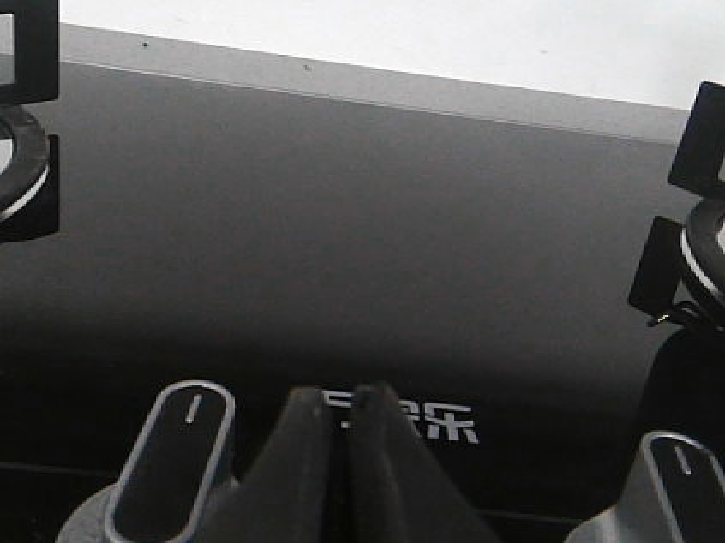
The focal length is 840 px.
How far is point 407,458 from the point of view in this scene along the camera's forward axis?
3.70 inches

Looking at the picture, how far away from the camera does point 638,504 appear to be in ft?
0.55

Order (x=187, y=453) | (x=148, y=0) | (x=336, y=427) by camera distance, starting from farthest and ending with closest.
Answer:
(x=148, y=0) → (x=187, y=453) → (x=336, y=427)

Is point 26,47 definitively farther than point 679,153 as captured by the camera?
No

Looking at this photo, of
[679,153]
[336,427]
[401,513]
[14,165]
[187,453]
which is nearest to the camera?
[401,513]

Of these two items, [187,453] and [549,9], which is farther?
[549,9]

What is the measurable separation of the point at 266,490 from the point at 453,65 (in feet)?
1.65

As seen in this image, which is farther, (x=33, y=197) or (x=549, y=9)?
(x=549, y=9)

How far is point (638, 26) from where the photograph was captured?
54.7cm

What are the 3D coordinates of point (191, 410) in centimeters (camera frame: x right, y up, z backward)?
(-3.4, -2.7, -16.8)

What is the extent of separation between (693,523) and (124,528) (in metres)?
0.10

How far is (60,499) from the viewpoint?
0.662ft

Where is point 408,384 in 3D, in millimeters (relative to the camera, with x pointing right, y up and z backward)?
(14, -34, -261)

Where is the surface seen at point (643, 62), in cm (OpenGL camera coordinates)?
(18.6, 13.9, -55.8)

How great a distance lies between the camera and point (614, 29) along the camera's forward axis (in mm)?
547

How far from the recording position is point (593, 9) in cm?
54.0

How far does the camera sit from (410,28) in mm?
545

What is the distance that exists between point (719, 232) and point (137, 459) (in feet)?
0.93

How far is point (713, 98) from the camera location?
370 mm

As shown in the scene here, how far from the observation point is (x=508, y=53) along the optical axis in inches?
21.81

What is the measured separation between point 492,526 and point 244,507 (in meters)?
0.14

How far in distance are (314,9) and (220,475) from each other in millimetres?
432
